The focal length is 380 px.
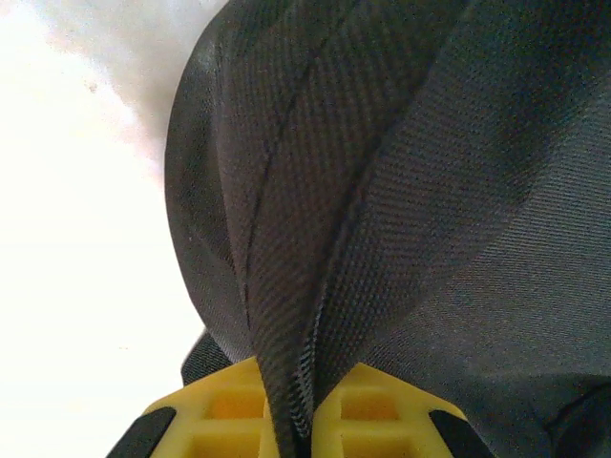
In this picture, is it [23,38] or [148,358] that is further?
[148,358]

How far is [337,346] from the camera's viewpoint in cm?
6.9

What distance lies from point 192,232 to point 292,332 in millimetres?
96

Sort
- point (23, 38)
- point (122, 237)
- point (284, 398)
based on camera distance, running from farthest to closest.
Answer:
point (122, 237) → point (23, 38) → point (284, 398)

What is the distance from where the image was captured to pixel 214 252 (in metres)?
0.143

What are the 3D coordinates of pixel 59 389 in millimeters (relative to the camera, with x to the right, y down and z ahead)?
(-108, 71, 168)

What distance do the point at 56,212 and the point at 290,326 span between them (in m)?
0.124

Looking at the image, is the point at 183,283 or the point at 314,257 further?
the point at 183,283

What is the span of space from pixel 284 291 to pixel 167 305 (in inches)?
4.96

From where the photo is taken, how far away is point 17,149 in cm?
13.0

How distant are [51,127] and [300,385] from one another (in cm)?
12.8

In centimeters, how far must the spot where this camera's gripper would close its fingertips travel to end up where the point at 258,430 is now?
3.6

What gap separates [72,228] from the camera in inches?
5.74

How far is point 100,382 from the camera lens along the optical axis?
17.4 cm

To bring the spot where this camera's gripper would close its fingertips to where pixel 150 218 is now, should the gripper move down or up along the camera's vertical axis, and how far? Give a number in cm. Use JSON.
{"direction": "up", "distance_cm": 4.0}

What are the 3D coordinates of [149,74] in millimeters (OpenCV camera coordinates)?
(-55, -58, 137)

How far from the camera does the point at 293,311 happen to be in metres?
0.062

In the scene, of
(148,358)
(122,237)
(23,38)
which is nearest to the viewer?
(23,38)

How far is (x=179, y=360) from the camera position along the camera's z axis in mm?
185

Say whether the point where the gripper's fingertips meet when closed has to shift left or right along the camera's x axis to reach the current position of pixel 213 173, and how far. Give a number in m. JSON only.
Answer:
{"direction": "left", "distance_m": 0.032}

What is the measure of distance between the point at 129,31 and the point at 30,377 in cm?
14.8

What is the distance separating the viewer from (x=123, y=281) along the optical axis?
161mm

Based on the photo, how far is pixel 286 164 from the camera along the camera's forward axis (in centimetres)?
6.8

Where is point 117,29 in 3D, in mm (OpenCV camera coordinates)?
(-63, -70, 128)

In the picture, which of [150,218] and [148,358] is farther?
[148,358]

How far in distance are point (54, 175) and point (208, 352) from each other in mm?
98

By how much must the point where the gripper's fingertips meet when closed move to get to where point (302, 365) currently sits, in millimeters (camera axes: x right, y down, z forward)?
(0, -13, -33)
